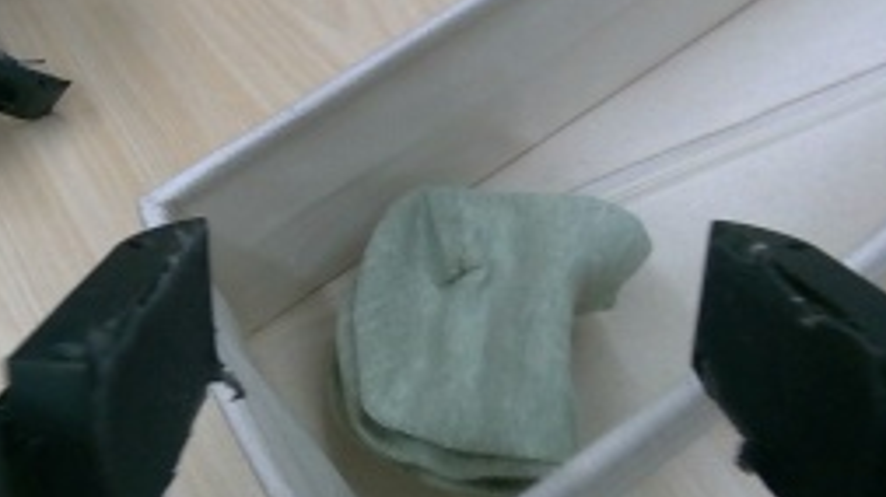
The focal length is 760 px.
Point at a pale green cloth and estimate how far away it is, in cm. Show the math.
Location: (488, 264)
Endpoints: (423, 474), (526, 195)
Size in the image = √((526 − 423)² + (474 − 195)²) = 297 px
Physical size ≈ 8.3 cm
Depth = focal length × physical size / size in the image = 760 × 8.3 / 297 = 21.2 cm
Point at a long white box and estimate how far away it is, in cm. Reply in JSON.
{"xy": [803, 43], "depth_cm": 29.1}
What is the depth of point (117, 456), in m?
0.070
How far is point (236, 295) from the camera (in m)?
0.219
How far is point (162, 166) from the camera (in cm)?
29.1
